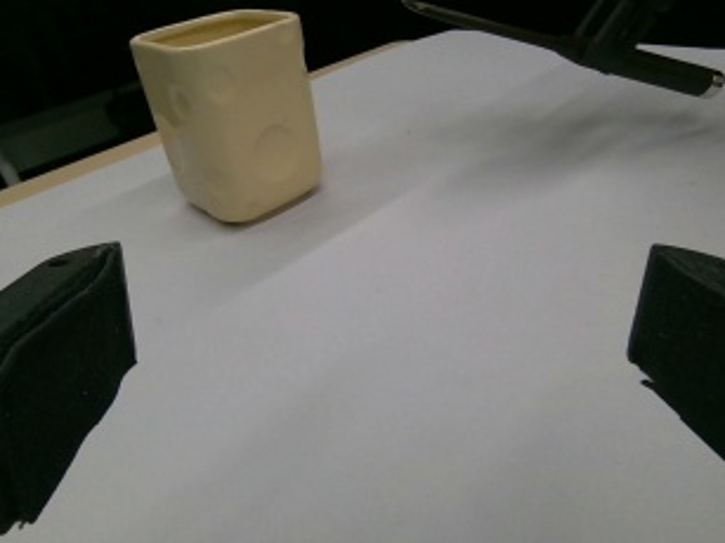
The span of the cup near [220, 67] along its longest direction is 13 cm.
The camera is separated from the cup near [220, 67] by 27 cm.
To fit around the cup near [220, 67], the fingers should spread 10 cm.
